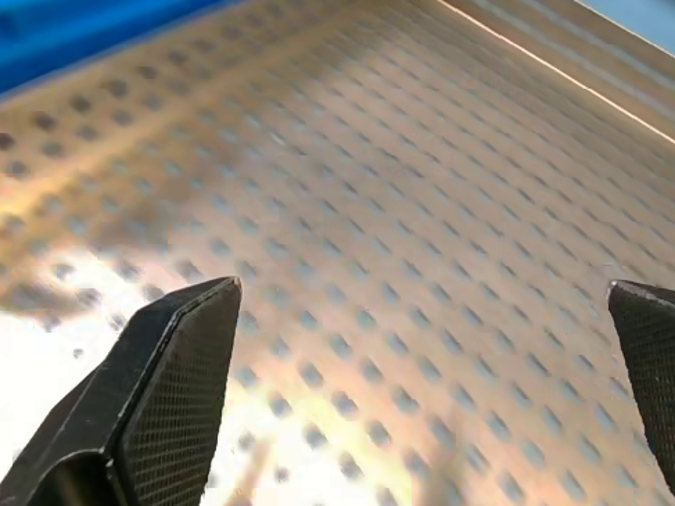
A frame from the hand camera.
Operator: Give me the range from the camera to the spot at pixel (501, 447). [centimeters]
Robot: Roughly 18.6 centimeters.
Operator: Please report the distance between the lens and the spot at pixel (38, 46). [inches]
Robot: Roughly 7.9 inches.
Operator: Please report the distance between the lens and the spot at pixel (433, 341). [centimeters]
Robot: Roughly 20.5 centimeters.
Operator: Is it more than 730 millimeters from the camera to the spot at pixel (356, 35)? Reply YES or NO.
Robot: NO.
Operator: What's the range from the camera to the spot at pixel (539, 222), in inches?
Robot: Roughly 9.9 inches.
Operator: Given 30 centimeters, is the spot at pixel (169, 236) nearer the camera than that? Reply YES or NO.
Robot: YES.
